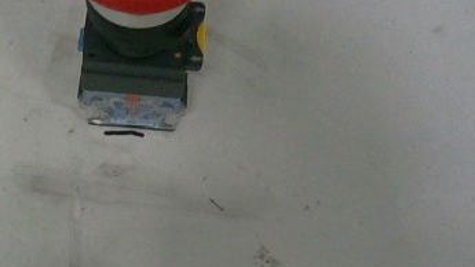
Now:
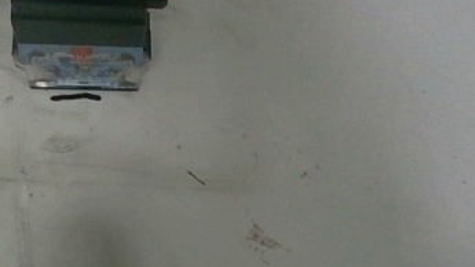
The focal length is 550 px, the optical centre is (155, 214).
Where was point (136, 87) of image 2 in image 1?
[173, 128]
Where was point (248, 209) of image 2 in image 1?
[257, 233]
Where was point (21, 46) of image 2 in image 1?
[86, 92]
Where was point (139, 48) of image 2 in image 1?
[178, 99]
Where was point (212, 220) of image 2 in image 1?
[227, 240]
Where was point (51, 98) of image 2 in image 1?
[104, 133]
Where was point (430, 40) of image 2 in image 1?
[423, 103]
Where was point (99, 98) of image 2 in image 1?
[143, 135]
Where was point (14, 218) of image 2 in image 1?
[68, 226]
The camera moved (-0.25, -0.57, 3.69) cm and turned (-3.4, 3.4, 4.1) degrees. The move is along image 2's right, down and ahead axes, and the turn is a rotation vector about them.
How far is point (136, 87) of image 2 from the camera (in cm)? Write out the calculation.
Same point in image 1: (173, 128)
Lens distortion: small
Without the rotation = (173, 128) rotated by (3.4, -3.4, -4.1) degrees = (133, 94)
Disparity in y = 94 - 87 = 7 px, too small to triangulate
Depth by eye: about 16.5 cm
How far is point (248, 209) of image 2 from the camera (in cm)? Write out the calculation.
Same point in image 1: (257, 233)
Lens distortion: small
Without the rotation = (257, 233) rotated by (3.4, -3.4, -4.1) degrees = (224, 194)
Disparity in x = 224 - 248 = -24 px
Pixels from centre = 224 - 155 = 69 px
Depth = (focal length * move right - pixels from centre * move ahead) / disparity = (550 * (-0.25) - 69 * 3.69) / (-24) = (-137.5 - 254.61) / (-24) = -392.11 / (-24) = 16.3 cm
